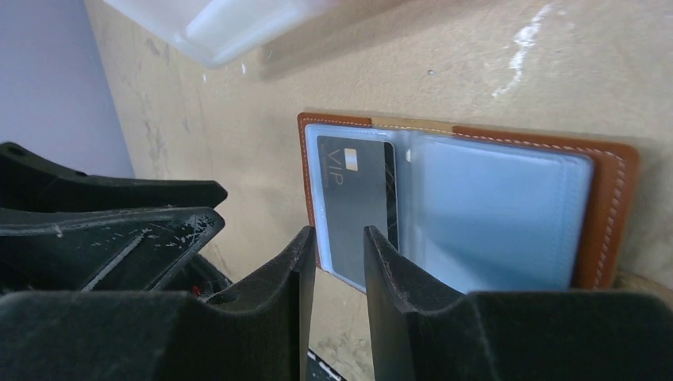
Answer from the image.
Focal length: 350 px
What's the z-distance of the holder at [611, 205] from the camera in cm? Digits only.
9.8
The holder at [611, 205] to the spot at [222, 159], how far in cm? Digits only.
28.8
Estimate the true distance between the spot at [289, 71] and the spot at [200, 51]. Answer in cm. Digits only.
5.1
How far away from the viewer does the spot at [530, 315] sit in cm? Digits only.
3.2
Could you tell me how far apart the spot at [530, 315] and the spot at [67, 45] really are in cm? Digits only.
76.1
Is the spot at [375, 275] out past 4.9 centimeters from the camera? (Y/N)
Y.
The spot at [67, 45] closer than the spot at [289, 71]? (Y/N)
N.
